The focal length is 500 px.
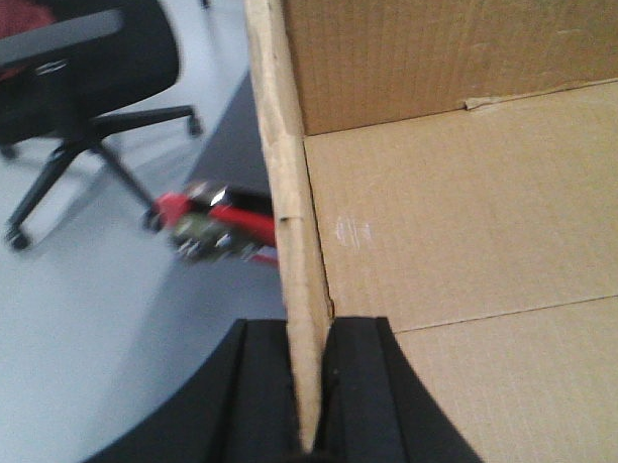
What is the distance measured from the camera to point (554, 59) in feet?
1.002

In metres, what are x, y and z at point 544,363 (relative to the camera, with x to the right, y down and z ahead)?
(0.121, 0.068, 0.265)

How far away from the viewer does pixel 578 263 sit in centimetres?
28.6

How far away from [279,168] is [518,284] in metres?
0.209

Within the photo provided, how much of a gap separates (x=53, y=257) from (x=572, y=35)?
1.464 meters

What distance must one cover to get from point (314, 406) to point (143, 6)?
1311mm

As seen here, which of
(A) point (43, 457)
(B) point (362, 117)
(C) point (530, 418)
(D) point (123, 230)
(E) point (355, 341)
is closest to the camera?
(E) point (355, 341)

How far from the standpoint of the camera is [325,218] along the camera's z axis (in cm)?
31.4

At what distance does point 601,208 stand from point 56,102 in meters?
1.034

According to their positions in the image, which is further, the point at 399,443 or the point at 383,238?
the point at 383,238

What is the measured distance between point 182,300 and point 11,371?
1.449ft

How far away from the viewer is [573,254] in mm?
289

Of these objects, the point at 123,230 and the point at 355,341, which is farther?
the point at 123,230

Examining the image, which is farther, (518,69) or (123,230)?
(123,230)

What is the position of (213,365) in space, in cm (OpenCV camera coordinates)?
(-1.7, 2.4, 9.0)

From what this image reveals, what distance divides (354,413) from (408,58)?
0.250 metres

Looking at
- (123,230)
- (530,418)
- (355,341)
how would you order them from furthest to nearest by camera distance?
(123,230), (530,418), (355,341)

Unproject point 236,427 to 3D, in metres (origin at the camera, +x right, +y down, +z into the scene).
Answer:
(-0.011, 0.031, 0.081)

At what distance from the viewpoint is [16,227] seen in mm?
1410

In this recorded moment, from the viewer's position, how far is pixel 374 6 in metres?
0.259

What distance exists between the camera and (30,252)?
144.9 centimetres

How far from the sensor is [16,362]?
50.05 inches

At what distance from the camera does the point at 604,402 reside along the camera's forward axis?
25.8cm
